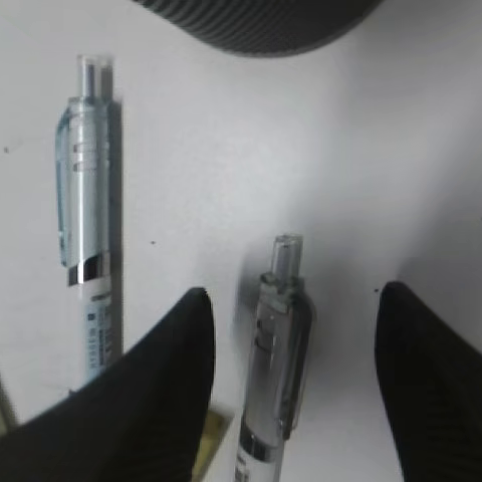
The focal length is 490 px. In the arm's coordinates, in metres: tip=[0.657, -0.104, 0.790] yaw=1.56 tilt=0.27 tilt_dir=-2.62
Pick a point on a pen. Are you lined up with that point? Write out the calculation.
Pen: at (275, 351)
Going straight down, the gripper lands at: (297, 319)
Offset right in the picture: about -0.006 m
Offset up in the picture: about -0.008 m
Picture right, in the arm's axes = (cos(yaw), sin(yaw)) = (cos(1.56), sin(1.56)) = (0.011, 1.000)
Picture up, in the arm's axes = (-sin(yaw), cos(yaw)) = (-1.000, 0.011)
Move = offset right * picture right + offset up * picture up = -0.006 * (0.011, 1.000) + (-0.008) * (-1.000, 0.011) = (0.008, -0.006) m
New position = tip + move = (0.657, -0.104) + (0.008, -0.006) = (0.665, -0.110) m
Length of the move = sqrt(0.008^2 + (-0.006)^2) = 0.010 m
Lined up (within 0.02 m)? 0.010 < 0.02, so yes
